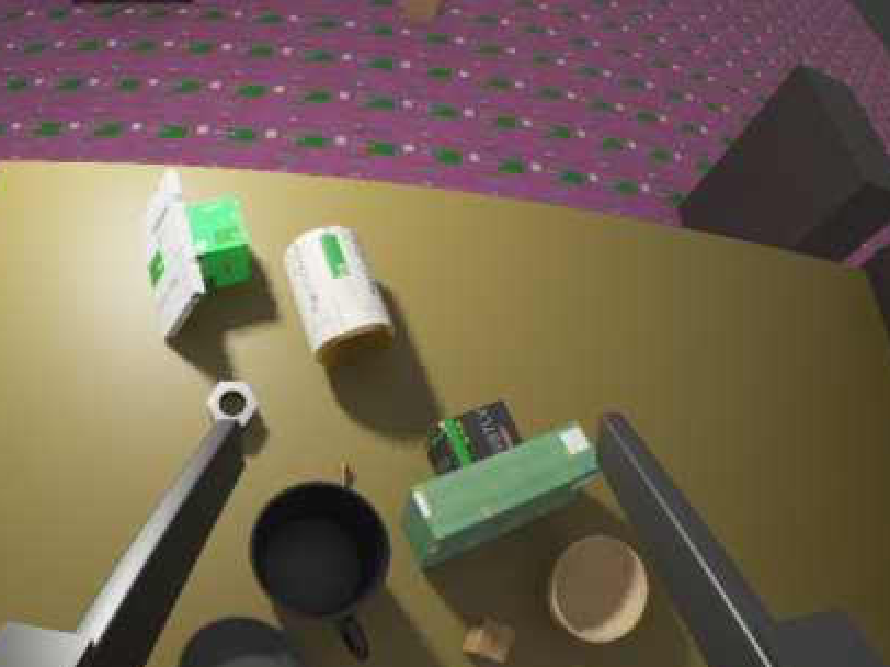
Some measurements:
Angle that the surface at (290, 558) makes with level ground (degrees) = 0 deg
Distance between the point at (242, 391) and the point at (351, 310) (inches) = 4.6 inches
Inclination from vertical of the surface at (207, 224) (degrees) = 90 deg
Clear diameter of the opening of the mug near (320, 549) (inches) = 3.4 inches
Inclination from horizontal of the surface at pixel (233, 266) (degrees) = 90 deg
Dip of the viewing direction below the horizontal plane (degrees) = 59 deg
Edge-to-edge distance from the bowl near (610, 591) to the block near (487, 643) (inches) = 1.3 inches
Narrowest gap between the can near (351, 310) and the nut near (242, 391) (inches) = 2.4 inches
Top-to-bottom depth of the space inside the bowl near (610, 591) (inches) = 1.7 inches
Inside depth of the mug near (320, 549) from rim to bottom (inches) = 4.5 inches
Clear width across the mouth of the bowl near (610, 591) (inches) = 3.5 inches
